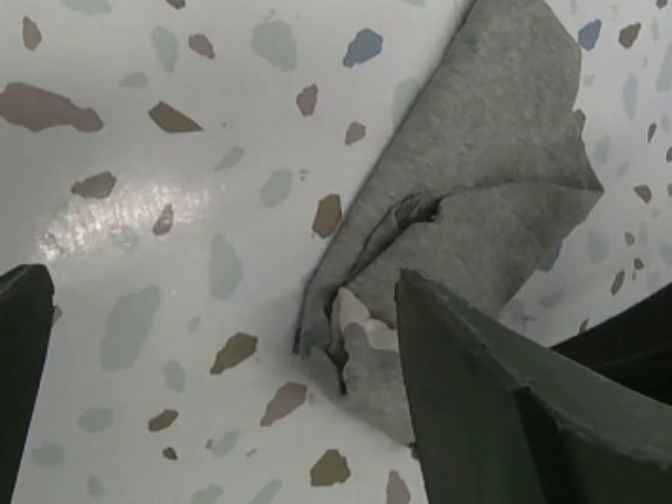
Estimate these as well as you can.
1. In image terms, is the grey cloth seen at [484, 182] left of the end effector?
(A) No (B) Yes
A
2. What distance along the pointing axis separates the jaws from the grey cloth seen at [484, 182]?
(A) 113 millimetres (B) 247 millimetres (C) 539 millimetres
A
